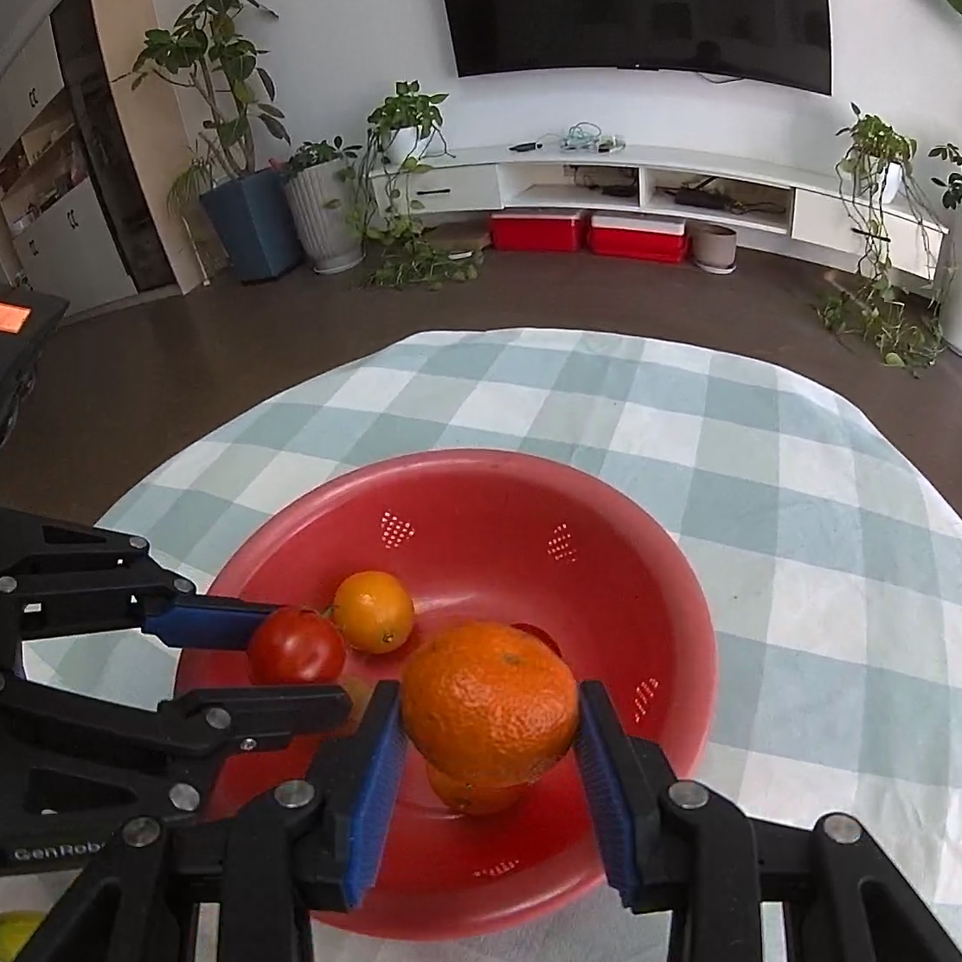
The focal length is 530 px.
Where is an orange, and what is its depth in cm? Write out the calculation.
Pixel: (488, 703)
Endpoints: (401, 704), (576, 704)
Size in pixels = 576 - 401 = 175 px
Real size ~ 3.6 cm
Distance from the camera = focal length * real size / size in pixels = 530 * 3.6 / 175 = 10.9 cm
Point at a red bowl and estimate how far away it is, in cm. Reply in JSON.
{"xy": [484, 535], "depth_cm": 24.4}
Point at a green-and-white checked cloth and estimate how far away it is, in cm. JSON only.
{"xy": [892, 688], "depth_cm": 18.9}
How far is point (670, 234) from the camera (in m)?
1.513
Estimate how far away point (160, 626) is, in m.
0.149
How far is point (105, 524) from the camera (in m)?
0.334
